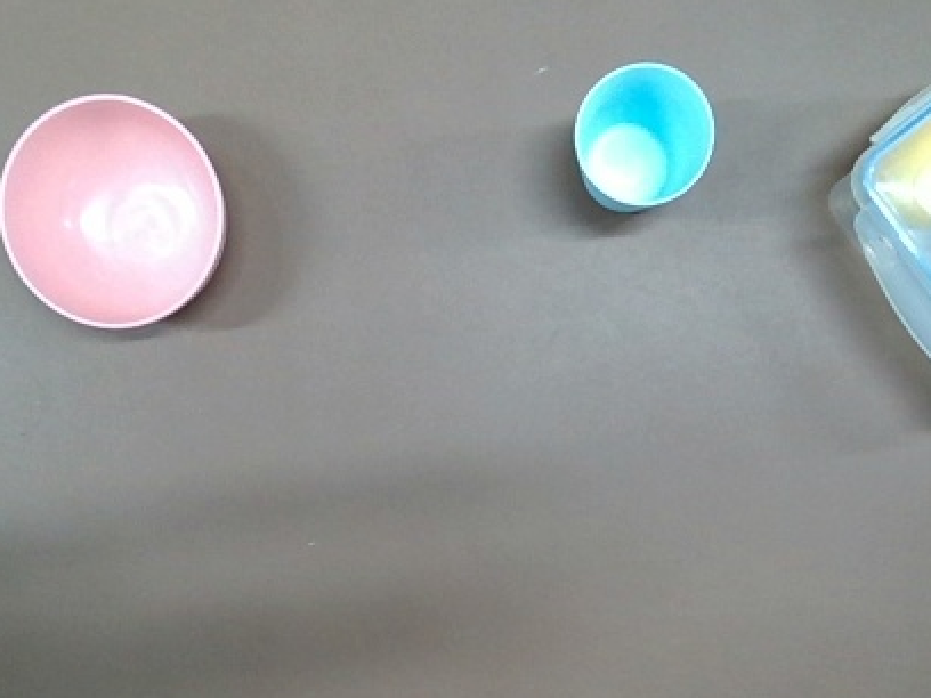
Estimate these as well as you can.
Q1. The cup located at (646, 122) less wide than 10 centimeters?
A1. Yes

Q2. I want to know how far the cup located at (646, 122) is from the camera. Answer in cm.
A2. Roughly 54.9 centimeters

